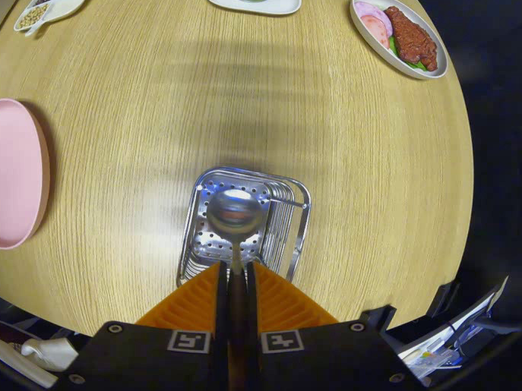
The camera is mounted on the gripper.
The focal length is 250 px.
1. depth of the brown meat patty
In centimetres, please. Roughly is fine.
25 cm.
